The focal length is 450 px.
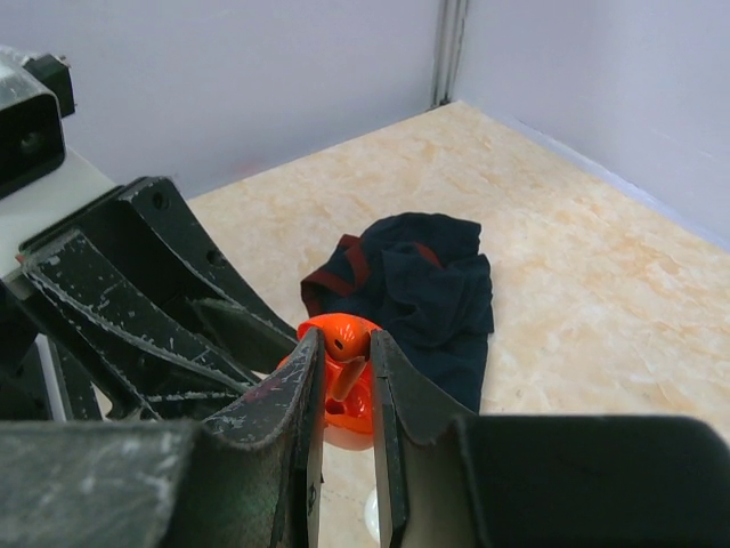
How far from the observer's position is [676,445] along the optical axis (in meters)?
0.033

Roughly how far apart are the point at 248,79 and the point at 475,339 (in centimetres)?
49.4

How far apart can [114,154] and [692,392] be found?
74.2 centimetres

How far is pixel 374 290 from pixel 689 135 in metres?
0.449

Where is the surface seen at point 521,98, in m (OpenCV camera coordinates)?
(0.264, -0.301, 0.747)

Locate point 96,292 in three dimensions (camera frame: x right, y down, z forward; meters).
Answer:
(-0.098, 0.006, 0.162)

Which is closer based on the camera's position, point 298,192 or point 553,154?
point 298,192

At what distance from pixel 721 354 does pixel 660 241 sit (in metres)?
0.171

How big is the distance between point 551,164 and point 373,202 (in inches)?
11.50

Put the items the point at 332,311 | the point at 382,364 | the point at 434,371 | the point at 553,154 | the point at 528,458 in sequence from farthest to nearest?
the point at 553,154
the point at 332,311
the point at 434,371
the point at 382,364
the point at 528,458

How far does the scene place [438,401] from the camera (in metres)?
0.087

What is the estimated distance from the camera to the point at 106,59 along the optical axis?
53.7 cm

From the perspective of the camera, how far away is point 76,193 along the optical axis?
0.171m

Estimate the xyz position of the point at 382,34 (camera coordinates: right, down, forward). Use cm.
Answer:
(2.9, -40.0, 73.2)

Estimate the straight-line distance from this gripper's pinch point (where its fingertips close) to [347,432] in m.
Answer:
0.037

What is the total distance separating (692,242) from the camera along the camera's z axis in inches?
22.46

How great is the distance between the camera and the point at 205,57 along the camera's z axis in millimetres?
599

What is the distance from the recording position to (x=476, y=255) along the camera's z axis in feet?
1.641

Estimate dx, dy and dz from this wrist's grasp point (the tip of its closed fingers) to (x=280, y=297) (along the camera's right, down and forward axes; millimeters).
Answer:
(-93, 2, 363)

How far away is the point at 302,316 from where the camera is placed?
0.492 m

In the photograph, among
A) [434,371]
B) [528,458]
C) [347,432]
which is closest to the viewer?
[528,458]

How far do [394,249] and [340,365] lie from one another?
0.343m

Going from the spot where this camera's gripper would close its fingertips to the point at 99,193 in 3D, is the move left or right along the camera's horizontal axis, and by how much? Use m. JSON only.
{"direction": "left", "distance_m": 0.101}

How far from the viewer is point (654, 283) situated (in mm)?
524

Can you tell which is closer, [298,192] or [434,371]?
[434,371]

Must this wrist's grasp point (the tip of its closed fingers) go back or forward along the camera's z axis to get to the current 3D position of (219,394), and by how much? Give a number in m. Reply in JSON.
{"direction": "forward", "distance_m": 0.030}

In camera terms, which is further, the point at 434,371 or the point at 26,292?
the point at 434,371
